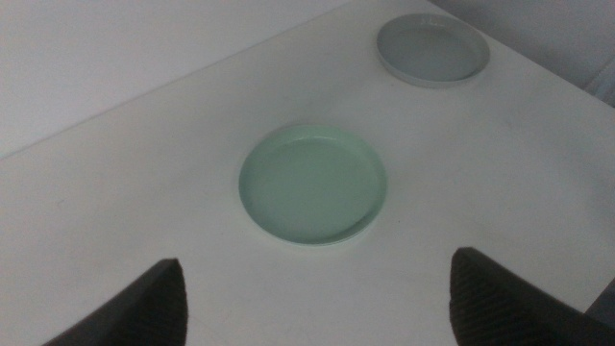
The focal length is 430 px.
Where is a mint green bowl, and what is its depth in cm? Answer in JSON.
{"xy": [312, 177], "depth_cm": 57.8}
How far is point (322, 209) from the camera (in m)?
0.544
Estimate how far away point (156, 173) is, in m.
0.583
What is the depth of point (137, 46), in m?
0.603
